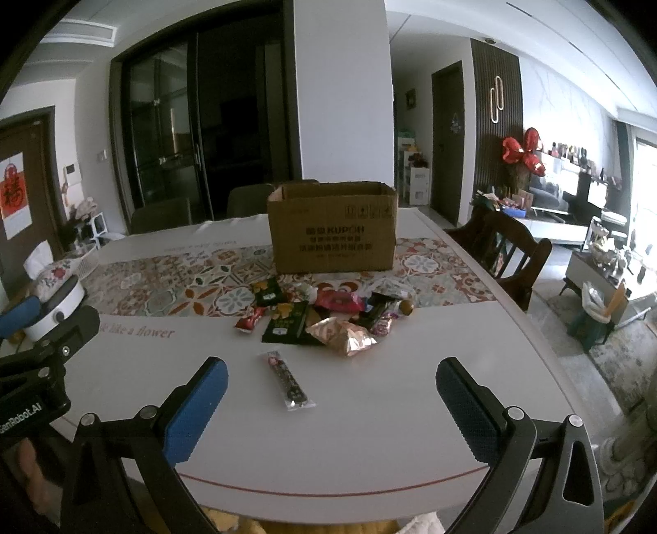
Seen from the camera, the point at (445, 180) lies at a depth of 10 ft.
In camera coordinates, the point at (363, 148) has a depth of 5 ft.
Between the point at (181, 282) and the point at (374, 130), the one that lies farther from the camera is the point at (374, 130).
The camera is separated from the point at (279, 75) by 4 ft.
